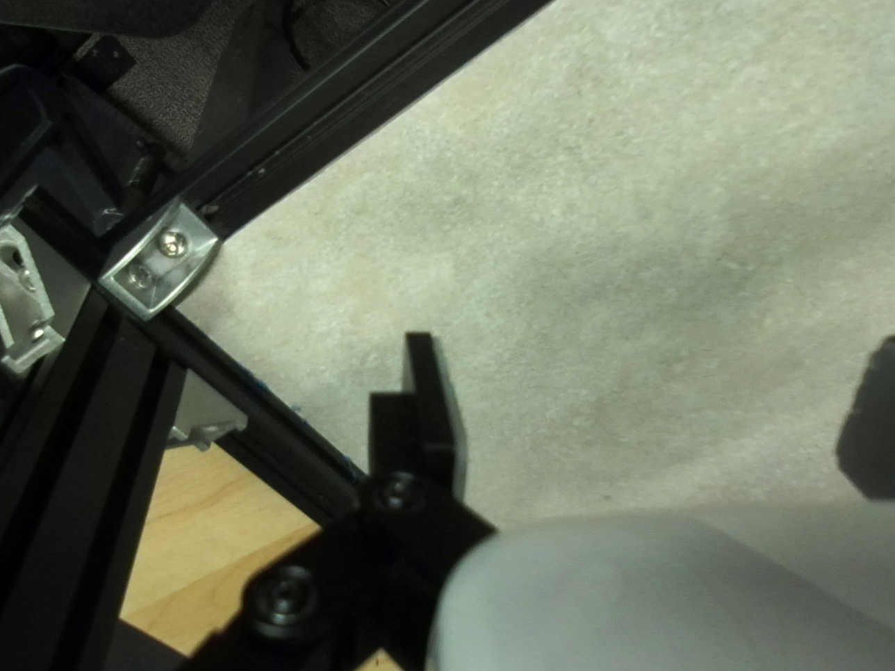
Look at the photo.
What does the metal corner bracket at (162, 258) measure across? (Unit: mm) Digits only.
20
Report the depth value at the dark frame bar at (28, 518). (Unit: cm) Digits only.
16.2
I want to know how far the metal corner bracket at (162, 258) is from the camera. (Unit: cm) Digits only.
22.7
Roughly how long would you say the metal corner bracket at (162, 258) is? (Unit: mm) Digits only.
35
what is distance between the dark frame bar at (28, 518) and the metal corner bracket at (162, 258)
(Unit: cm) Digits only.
9.2
